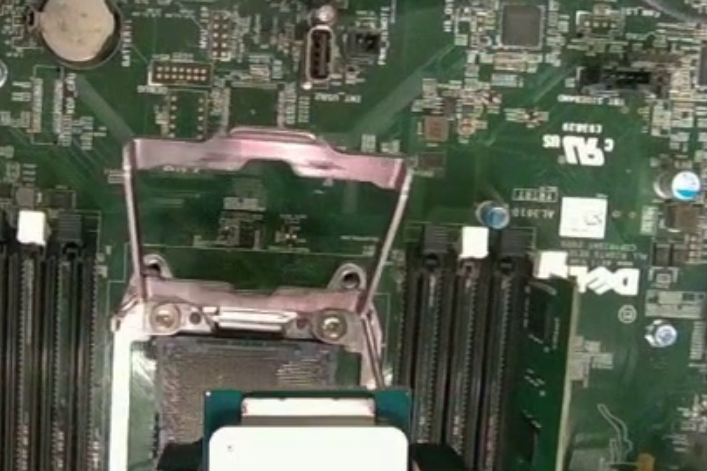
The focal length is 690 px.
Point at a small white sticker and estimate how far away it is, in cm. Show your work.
Location: (585, 217)
Endpoints: (561, 217), (606, 219)
Size in the image = √((606 − 561)² + (219 − 217)²) = 45 px
True size ≈ 1.3 cm
Distance = focal length × true size / size in the image = 690 × 1.3 / 45 = 19.9 cm
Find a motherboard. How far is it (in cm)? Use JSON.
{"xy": [234, 74], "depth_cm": 19.4}
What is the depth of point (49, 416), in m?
0.198
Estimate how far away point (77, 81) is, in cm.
19.3
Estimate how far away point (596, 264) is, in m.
0.201
